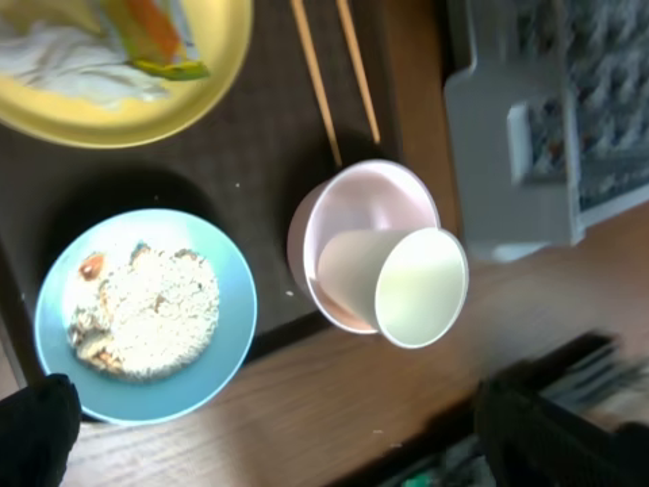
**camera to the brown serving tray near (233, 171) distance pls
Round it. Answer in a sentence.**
Seen from the camera, the brown serving tray lies at a depth of 0.30m.

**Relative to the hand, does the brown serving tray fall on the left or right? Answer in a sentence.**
To grasp the brown serving tray, the jaws have to slide left.

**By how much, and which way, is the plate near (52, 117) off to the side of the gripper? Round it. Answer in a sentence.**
The arm's lateral step to align the jaws with the plate near (52, 117) is 0.12m left.

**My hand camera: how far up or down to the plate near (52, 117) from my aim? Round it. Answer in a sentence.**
On the wrist cam picture, the plate near (52, 117) is away from where the fingers aim, vertically, by 0.03m up.

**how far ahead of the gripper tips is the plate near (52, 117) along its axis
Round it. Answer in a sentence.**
The fingertips would draw level with the plate near (52, 117) after a forward move of 0.18m.

